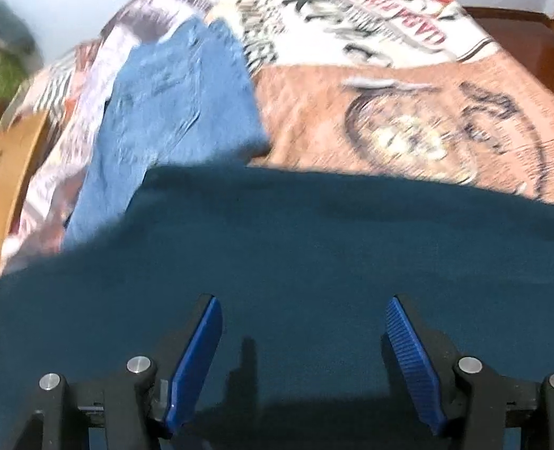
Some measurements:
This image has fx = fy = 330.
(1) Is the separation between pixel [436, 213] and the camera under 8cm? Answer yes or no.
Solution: No
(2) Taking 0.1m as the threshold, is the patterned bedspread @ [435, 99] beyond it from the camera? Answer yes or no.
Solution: Yes
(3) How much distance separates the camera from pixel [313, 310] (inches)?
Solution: The depth is 6.8in.
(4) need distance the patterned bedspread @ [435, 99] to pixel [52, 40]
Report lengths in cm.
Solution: 167.4cm
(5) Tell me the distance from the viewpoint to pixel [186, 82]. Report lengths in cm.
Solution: Roughly 32.1cm from the viewpoint.
